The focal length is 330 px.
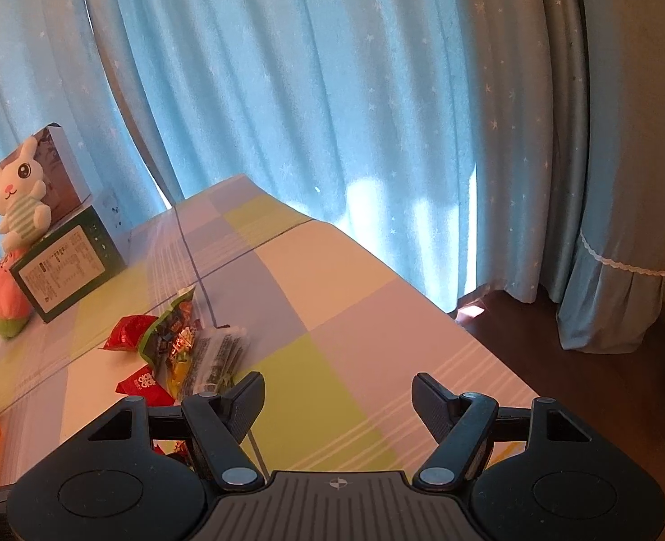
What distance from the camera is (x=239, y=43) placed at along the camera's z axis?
0.625m

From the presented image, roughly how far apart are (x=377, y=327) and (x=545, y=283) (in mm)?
1200

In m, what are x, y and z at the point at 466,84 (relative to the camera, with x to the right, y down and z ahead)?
(0.350, -0.504, 0.751)

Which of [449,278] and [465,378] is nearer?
[465,378]

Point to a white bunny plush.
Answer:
(19, 194)

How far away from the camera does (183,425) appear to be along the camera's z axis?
3.16 inches

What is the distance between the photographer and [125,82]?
55.5 cm

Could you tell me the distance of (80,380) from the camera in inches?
11.93

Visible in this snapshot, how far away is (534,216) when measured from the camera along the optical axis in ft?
3.235

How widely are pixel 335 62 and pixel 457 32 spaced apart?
327 mm

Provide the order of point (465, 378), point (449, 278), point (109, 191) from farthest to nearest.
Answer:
1. point (449, 278)
2. point (109, 191)
3. point (465, 378)

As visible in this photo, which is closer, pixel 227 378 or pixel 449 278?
pixel 227 378

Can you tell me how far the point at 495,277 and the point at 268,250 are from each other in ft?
3.473

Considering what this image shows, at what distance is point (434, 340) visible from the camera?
0.795ft

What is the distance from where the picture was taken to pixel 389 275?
0.318 m

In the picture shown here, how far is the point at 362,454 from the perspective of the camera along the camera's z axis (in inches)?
7.27

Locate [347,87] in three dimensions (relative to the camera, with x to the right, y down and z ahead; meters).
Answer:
(0.035, -0.451, 0.746)

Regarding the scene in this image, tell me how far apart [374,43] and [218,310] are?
0.716m
